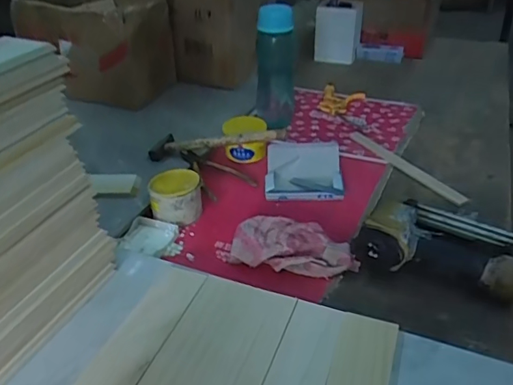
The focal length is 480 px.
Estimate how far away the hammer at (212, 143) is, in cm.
84.1
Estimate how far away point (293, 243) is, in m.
0.632
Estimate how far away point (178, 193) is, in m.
0.718
